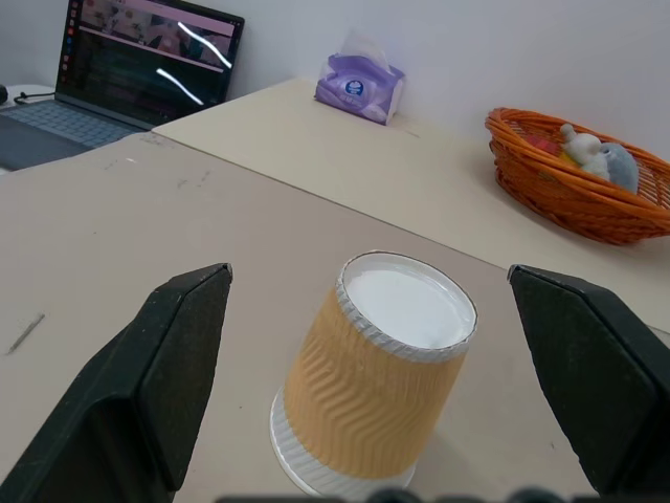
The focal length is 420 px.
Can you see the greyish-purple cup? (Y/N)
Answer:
N.
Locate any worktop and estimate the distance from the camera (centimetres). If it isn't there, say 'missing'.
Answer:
(126, 241), 25 cm
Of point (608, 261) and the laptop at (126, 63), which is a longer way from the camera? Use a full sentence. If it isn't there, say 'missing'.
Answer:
Given point (608, 261) and the laptop at (126, 63), the farther one from the lens is the laptop at (126, 63).
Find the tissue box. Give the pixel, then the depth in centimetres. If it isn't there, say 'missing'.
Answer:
(361, 85), 62 cm
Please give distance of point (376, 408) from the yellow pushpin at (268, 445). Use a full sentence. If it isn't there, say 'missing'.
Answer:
missing
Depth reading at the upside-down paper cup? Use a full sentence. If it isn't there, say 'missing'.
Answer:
The upside-down paper cup is at a depth of 15 cm.
